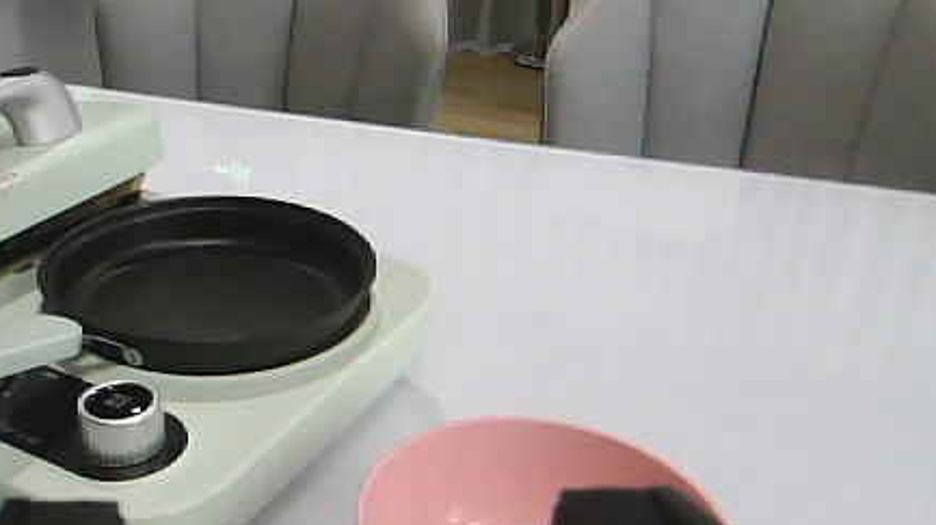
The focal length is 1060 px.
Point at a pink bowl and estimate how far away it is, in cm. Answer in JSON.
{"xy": [470, 485], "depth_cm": 42.1}
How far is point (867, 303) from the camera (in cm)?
66.2
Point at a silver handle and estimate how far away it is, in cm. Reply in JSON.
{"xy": [33, 100], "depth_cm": 53.9}
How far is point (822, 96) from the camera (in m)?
1.191
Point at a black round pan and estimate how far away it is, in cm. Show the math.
Pixel: (210, 284)
Edges: (39, 286), (370, 286)
Size in the image = 370 - 39 = 331 px
True size ~ 15.5 cm
Distance from the camera = focal length * true size / size in the image = 1060 * 15.5 / 331 = 49.6 cm
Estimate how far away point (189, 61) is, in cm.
142.9
